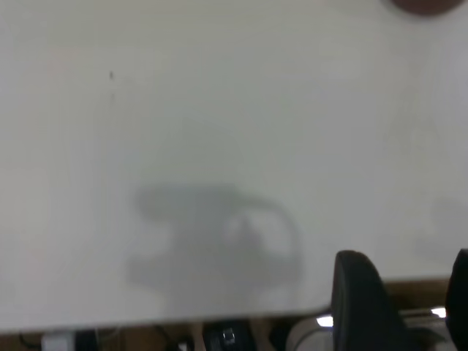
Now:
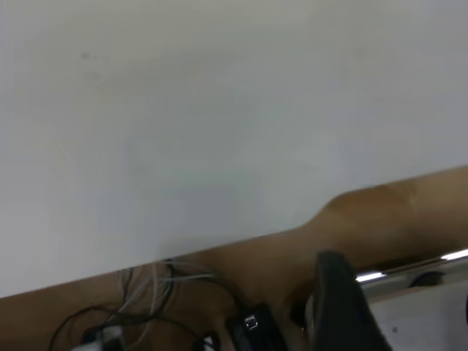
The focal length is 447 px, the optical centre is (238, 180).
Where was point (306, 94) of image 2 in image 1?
[345, 166]
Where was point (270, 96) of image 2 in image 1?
[306, 162]
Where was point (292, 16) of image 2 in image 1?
[343, 78]
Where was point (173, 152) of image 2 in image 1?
[192, 205]
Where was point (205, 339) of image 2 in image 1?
[180, 346]
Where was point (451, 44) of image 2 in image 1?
out of view
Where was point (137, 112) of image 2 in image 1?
[159, 154]
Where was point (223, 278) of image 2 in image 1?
hidden
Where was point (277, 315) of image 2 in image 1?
[256, 332]
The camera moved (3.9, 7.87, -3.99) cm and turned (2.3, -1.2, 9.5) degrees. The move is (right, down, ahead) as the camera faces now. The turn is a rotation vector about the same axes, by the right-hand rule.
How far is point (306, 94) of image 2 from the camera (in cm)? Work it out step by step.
Same point in image 1: (345, 166)
Lens distortion: small
Without the rotation = (345, 166) rotated by (-2.3, 1.2, -9.5) degrees = (352, 166)
Parallax in y = 166 - 94 = 72 px
Pixels from centre = 166 - 180 = -14 px
Depth = (focal length * move down - pixels from centre * move ahead) / parallax = (447 * 7.87 - (-14) * (-3.99)) / 72 = (3517.89 - 55.86) / 72 = 3462.03 / 72 = 48.1 cm
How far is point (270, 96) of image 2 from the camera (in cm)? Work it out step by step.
Same point in image 1: (306, 162)
Lens distortion: small
Without the rotation = (306, 162) rotated by (-2.3, 1.2, -9.5) degrees = (313, 168)
Parallax in y = 168 - 96 = 72 px
Pixels from centre = 168 - 180 = -12 px
Depth = (focal length * move down - pixels from centre * move ahead) / parallax = (447 * 7.87 - (-12) * (-3.99)) / 72 = (3517.89 - 47.88) / 72 = 3470.01 / 72 = 48.2 cm
